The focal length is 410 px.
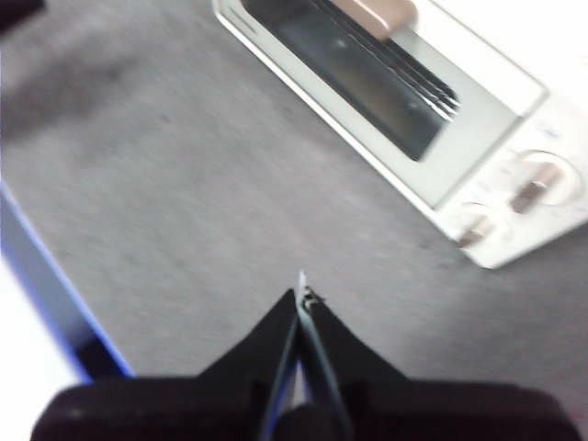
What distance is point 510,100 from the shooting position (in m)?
0.220

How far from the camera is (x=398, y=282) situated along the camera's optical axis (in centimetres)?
36.4

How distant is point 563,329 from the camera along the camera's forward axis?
0.357 meters

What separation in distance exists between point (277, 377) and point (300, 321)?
0.028 meters

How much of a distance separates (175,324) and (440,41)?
0.929ft

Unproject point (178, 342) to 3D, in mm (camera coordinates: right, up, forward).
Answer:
(-100, -101, 339)

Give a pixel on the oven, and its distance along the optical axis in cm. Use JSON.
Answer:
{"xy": [412, 101], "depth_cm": 28.4}

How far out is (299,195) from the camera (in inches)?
15.36

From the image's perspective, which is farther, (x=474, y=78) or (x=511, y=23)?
(x=474, y=78)

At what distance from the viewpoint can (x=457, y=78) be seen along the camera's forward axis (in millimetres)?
239

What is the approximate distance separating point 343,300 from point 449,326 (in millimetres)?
92

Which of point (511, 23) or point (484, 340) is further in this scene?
point (484, 340)

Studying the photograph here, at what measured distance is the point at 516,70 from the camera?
208mm

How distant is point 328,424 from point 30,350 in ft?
1.141

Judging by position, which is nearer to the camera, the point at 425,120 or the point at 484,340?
the point at 425,120

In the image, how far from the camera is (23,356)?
33.2 cm

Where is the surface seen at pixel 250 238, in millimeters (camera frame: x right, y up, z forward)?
(-46, -17, 373)

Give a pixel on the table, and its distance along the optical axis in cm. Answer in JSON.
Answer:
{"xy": [185, 185], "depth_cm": 38.8}

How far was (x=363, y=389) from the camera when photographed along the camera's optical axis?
0.198 feet
